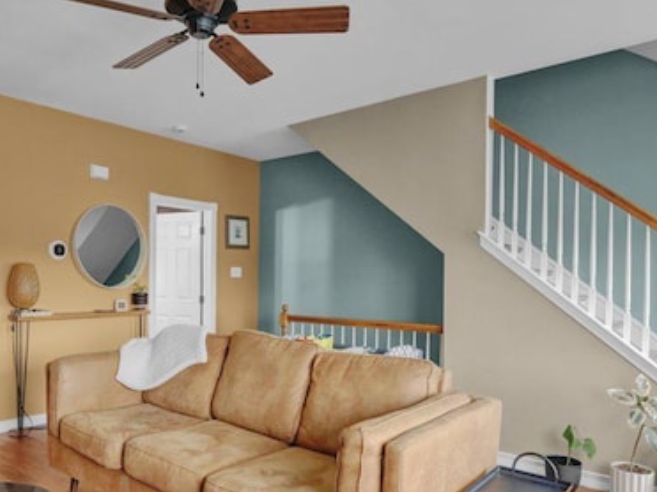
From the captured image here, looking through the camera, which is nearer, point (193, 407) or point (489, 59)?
point (193, 407)

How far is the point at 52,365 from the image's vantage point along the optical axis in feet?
8.42

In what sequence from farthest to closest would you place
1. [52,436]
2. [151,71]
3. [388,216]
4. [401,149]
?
[388,216], [401,149], [151,71], [52,436]

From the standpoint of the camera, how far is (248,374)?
8.70 feet

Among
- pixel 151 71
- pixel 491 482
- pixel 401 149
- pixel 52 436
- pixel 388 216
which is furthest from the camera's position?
pixel 388 216

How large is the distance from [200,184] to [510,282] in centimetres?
321

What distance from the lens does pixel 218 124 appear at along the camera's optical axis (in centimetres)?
476

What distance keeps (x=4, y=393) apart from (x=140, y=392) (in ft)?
5.39

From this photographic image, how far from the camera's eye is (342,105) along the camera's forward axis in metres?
4.37

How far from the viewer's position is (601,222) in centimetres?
430

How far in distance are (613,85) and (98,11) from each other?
3.64 meters

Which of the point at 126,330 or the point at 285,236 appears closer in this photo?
the point at 126,330

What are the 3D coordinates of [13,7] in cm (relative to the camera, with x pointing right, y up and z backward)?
(-161, 121, -260)

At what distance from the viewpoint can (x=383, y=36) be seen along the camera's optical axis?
3.20 m

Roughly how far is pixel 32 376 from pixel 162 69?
8.36 feet

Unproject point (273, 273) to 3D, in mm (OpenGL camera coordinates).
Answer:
(-656, -325, -6079)

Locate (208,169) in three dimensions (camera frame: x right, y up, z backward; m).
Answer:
(-1.29, 0.81, -5.57)

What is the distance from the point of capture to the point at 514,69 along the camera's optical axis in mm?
3809

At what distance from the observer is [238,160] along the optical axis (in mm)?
5985

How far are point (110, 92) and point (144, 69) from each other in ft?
1.87

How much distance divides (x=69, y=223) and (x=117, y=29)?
1.95 meters

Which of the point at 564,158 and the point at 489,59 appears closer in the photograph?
the point at 489,59

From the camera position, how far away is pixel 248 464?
207 cm
